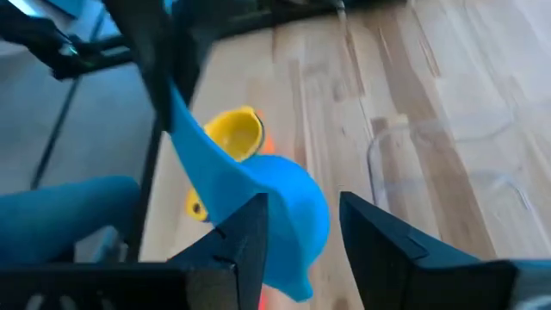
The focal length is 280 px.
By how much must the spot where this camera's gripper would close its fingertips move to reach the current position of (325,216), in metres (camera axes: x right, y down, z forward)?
(0.011, 0.011, 0.025)

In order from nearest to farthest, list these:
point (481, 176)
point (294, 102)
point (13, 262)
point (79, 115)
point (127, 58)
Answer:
1. point (481, 176)
2. point (294, 102)
3. point (127, 58)
4. point (13, 262)
5. point (79, 115)

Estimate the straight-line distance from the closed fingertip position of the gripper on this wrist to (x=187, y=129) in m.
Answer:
0.071

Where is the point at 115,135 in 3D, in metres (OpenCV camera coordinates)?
(-0.985, -0.120, 1.658)

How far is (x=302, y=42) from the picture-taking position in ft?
1.501

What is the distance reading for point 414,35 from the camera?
407 mm

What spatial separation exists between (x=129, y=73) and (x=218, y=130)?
1.898m

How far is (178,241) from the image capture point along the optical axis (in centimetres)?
35.6

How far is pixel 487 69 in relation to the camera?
354mm

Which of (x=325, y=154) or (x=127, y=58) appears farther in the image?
(x=127, y=58)

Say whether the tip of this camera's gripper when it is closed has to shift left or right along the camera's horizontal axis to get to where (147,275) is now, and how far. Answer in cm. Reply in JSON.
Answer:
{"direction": "left", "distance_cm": 2.7}

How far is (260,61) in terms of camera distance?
0.463 metres

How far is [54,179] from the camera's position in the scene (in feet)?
5.308

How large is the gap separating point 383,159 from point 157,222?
0.306 meters

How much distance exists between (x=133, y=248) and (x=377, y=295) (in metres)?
0.376

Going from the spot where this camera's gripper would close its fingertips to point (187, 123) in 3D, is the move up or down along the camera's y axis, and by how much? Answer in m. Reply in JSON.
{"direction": "up", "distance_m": 0.034}

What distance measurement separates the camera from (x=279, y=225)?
0.115 m

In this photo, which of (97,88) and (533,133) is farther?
(97,88)

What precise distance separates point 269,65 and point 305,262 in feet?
1.269

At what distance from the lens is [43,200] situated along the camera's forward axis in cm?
75.1

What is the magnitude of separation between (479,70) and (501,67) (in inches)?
0.98

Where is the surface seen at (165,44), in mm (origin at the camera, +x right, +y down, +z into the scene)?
(-55, -54, 134)

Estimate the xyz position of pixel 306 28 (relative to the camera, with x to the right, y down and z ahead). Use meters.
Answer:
(0.044, -0.214, 0.469)

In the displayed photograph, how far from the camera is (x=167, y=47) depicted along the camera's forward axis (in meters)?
0.136

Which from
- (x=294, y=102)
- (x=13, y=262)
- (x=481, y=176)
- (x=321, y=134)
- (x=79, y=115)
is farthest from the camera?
(x=79, y=115)

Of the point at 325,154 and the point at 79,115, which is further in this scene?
the point at 79,115

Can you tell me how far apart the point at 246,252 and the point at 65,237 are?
898 mm
